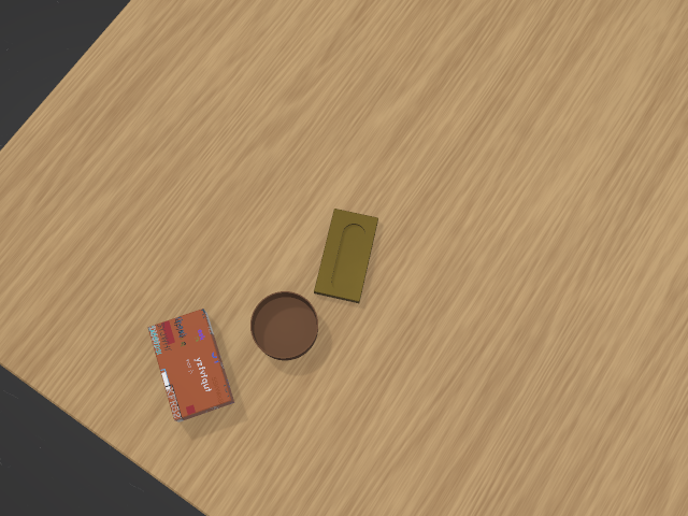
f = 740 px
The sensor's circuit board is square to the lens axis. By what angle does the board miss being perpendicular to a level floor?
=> Around 74°
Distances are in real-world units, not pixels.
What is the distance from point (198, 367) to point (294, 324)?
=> Around 102 millimeters
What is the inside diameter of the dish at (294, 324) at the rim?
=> Around 64 millimeters
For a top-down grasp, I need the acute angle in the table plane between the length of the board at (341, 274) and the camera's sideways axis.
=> Around 77°
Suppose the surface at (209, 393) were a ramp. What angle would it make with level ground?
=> Around 0°
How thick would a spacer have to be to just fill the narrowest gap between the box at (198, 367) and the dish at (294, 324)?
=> Around 37 millimeters
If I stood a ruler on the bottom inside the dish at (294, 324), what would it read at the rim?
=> Around 17 millimeters
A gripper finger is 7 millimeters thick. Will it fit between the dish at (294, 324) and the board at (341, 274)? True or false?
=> True
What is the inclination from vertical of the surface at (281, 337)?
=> Around 90°
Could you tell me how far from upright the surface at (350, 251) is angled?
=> Around 90°
